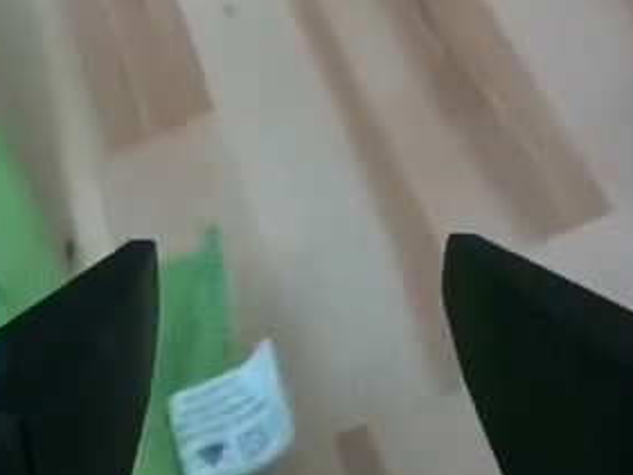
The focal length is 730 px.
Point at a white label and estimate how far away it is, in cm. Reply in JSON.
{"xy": [228, 419], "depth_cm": 13.7}
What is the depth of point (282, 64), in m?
0.22
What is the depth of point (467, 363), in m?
0.10
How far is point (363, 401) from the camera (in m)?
0.18
